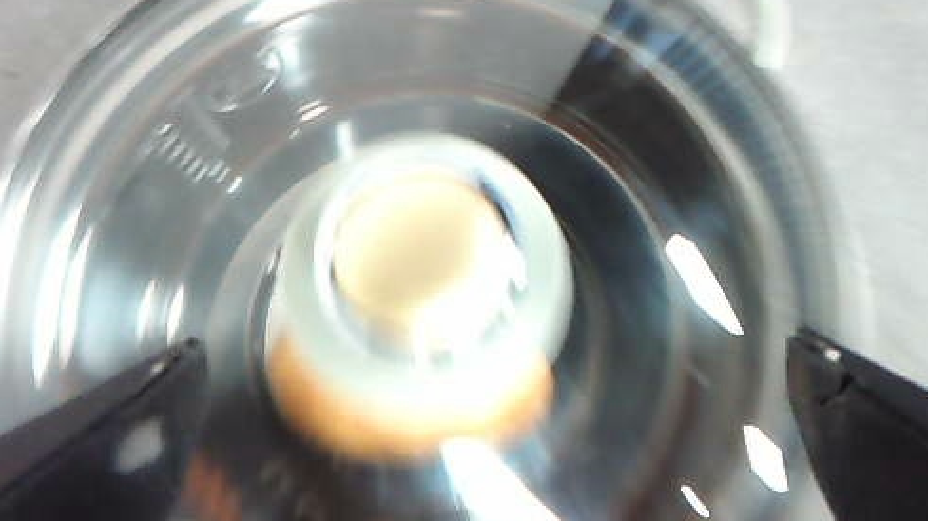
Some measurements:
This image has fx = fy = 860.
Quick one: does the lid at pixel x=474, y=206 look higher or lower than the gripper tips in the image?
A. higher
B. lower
A
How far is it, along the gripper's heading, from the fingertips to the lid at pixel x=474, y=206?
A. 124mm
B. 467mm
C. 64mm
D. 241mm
C
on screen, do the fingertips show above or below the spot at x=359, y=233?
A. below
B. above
A
